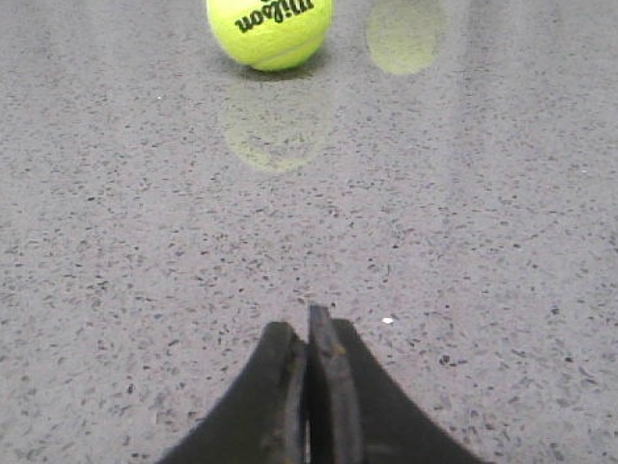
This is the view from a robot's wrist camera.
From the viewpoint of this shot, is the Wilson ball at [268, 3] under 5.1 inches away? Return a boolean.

False

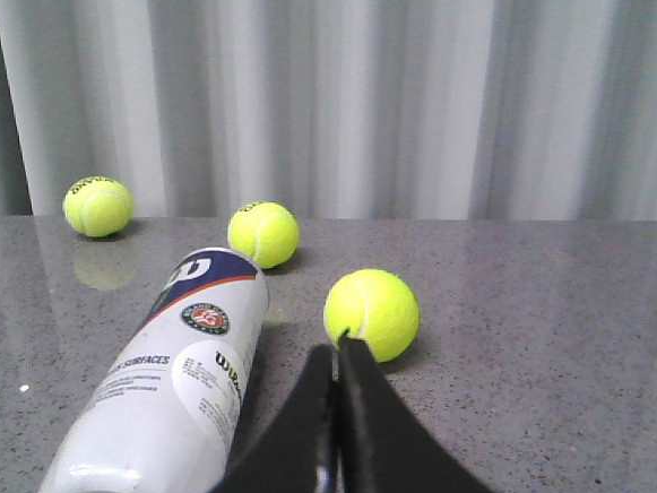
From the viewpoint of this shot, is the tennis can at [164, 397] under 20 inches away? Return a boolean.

True

